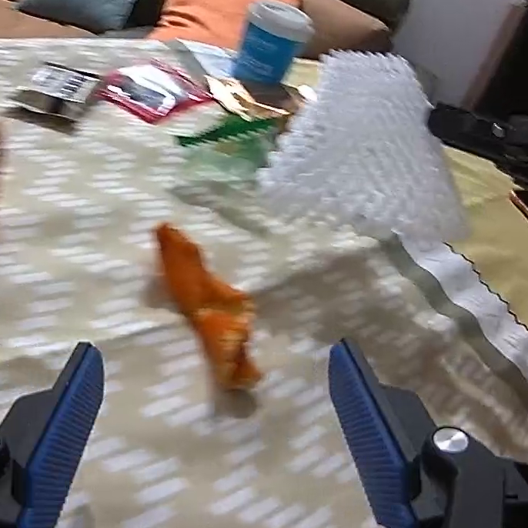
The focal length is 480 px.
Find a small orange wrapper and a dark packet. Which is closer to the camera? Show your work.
Small orange wrapper: at (212, 306), depth ≈ 18.8 cm
Dark packet: at (58, 87), depth ≈ 27.5 cm
Comparison: 18.8 < 27.5
Closer: small orange wrapper
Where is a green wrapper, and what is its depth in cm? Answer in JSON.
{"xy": [231, 137], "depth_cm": 27.4}
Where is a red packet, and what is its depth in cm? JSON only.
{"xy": [146, 91], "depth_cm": 32.5}
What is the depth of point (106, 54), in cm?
34.6
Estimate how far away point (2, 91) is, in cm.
27.1
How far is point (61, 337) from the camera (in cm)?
16.1
